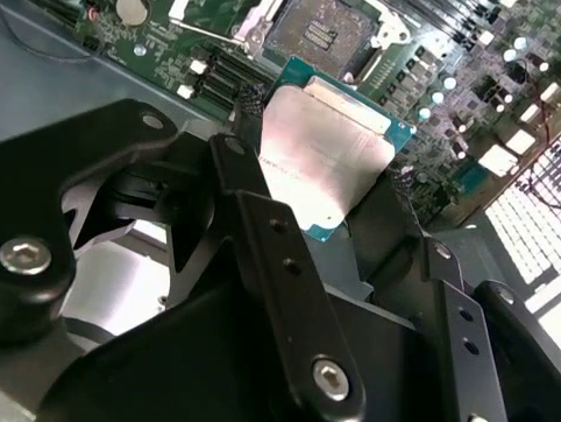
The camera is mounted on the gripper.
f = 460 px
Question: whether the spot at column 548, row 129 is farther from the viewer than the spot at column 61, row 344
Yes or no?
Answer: Yes

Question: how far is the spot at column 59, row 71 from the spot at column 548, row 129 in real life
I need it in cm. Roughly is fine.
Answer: 32

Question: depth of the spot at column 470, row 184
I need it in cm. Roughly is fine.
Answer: 35

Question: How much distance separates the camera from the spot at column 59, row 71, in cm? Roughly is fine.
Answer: 27

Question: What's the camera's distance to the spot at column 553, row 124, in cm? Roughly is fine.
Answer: 30

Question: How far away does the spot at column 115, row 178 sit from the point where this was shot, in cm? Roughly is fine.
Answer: 10

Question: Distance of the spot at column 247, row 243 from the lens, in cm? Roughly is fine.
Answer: 8

